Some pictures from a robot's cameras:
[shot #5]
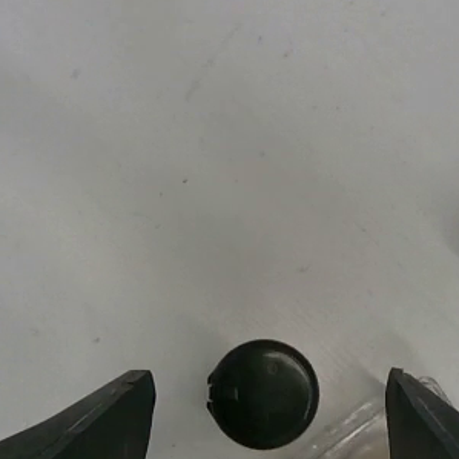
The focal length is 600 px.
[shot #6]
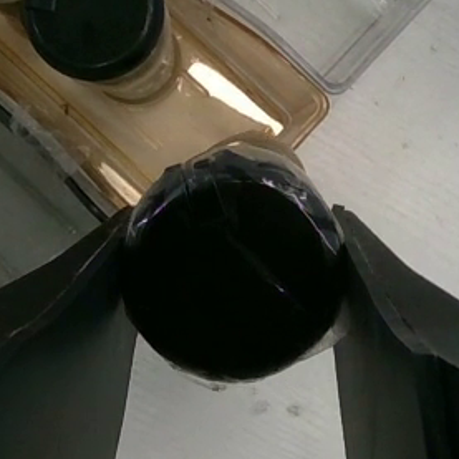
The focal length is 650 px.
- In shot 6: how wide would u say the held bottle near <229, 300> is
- 4.3 centimetres.
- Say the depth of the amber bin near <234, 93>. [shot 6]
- 29.9 centimetres.
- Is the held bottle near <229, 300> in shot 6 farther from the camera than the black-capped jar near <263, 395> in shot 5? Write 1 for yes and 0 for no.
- 0
